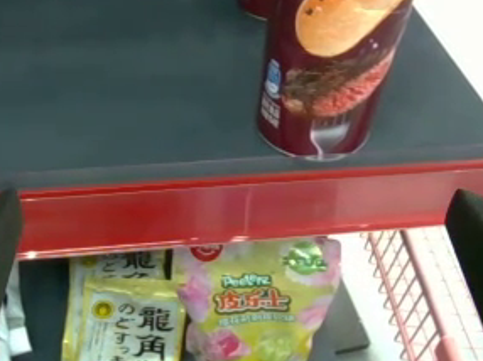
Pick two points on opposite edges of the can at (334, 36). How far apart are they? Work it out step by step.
True size: about 6.1 cm
Endpoints: (269, 27), (396, 45)
Apparent size = sqrt((396 - 269)^2 + (45 - 27)^2) = 128 px
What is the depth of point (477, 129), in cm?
32.4
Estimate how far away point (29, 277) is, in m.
0.746
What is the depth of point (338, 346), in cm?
124.7
